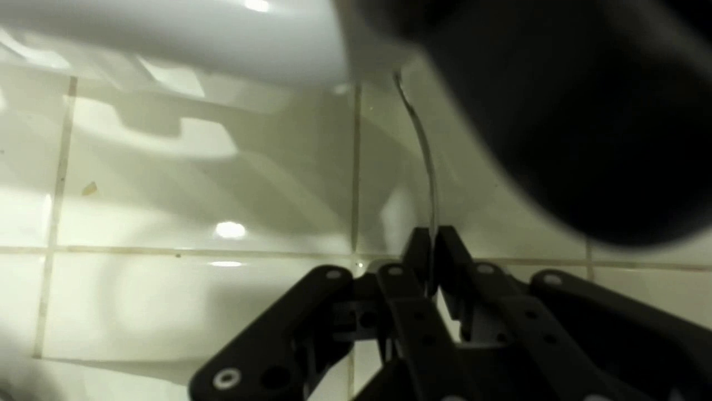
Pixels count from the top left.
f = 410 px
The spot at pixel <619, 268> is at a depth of 19.3 cm.
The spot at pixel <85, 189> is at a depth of 15.4 cm.
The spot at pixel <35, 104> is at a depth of 15.4 cm.
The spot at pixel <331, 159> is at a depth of 17.3 cm.
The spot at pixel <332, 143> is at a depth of 17.4 cm.
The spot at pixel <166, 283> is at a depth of 15.5 cm.
